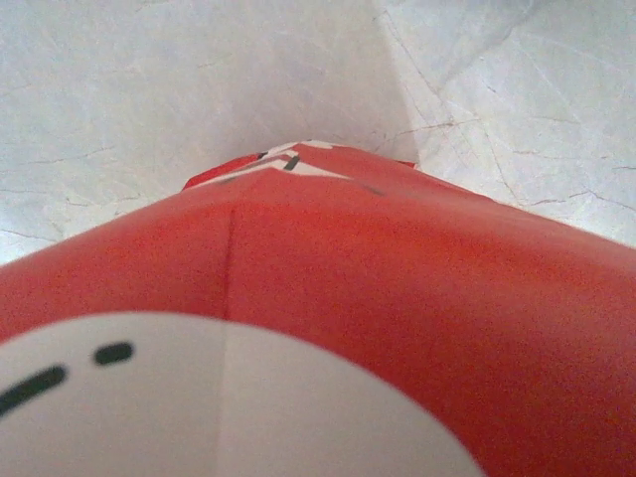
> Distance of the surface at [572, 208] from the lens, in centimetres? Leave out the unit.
20.2
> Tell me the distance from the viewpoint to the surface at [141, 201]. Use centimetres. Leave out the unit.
19.8
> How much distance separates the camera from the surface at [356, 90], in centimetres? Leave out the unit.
17.9
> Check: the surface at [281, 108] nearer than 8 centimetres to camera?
No.
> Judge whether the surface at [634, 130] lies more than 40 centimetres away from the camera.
No.
